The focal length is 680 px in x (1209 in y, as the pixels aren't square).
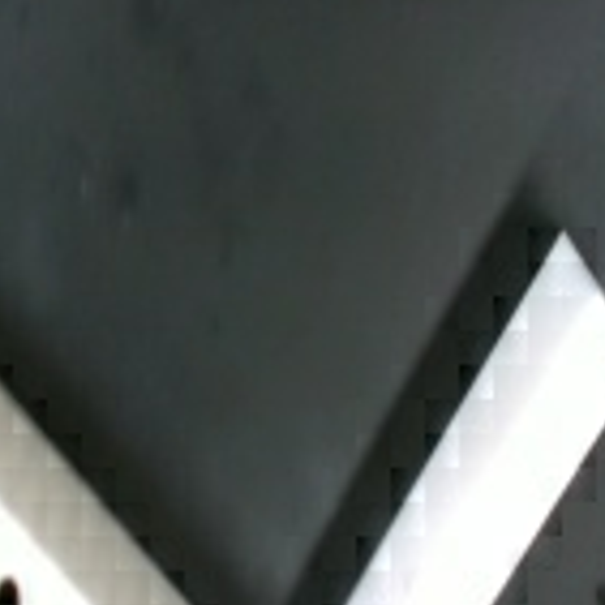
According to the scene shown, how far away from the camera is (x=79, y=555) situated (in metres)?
0.238

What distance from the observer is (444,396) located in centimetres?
24.9

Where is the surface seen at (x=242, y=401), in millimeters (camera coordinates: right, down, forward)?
(-22, 20, 248)

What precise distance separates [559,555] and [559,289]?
0.231 ft

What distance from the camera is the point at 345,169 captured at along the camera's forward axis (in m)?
0.230

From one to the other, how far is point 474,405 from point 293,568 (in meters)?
0.077

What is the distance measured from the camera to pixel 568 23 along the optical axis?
8.70 inches

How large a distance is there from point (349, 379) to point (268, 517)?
4.5 cm

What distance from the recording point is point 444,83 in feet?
0.736

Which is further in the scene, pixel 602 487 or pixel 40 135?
pixel 602 487

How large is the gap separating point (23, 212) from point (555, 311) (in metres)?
0.179

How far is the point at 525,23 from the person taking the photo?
0.221 m

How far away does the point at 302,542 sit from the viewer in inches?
10.32

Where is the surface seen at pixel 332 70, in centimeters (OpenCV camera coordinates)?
(1.0, -4.3, 22.2)

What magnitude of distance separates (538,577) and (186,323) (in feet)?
0.474

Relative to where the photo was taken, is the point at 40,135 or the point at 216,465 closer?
the point at 40,135

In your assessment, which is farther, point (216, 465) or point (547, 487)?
point (216, 465)

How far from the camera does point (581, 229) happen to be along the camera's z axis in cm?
23.6

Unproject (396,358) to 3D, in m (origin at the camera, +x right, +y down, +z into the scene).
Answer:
(0.034, 0.011, 0.245)

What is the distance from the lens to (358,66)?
8.75 inches
